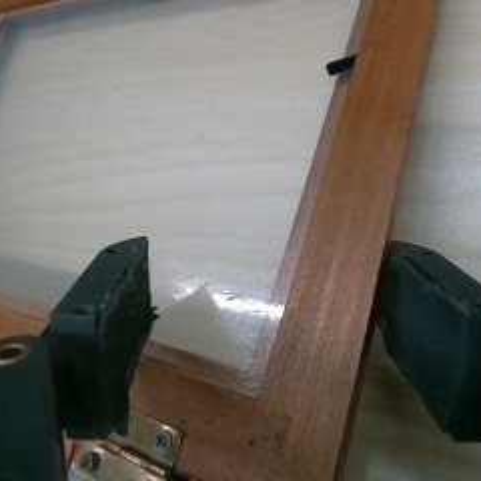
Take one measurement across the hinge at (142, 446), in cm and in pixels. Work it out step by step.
Actual size ≈ 2.1 cm
Endpoints: (77, 446), (179, 446)
Size in pixels = 179 - 77 = 102 px
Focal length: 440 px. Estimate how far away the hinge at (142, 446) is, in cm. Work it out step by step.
Distance = focal length * actual size / size in pixels = 440 * 2.1 / 102 = 9.1 cm
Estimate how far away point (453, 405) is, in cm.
6.9
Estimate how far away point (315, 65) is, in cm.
16.2
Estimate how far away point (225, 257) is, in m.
0.154
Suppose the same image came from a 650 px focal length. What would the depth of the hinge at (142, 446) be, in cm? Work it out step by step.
Distance = focal length * actual size / size in pixels = 650 * 2.1 / 102 = 13.4 cm
